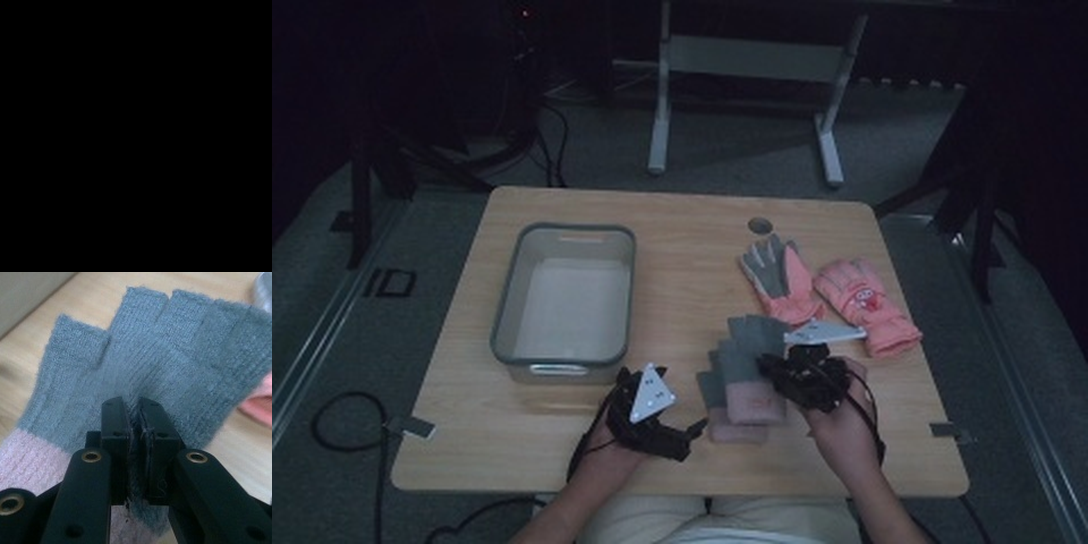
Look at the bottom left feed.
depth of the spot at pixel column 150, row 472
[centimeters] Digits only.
7.9
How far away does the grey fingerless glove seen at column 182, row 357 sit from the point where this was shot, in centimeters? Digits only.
11.5
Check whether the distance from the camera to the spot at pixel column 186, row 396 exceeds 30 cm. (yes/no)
No
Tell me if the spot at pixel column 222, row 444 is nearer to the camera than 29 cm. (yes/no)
Yes
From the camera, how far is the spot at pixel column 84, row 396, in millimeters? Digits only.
119
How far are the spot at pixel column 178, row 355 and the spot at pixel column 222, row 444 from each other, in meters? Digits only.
0.121
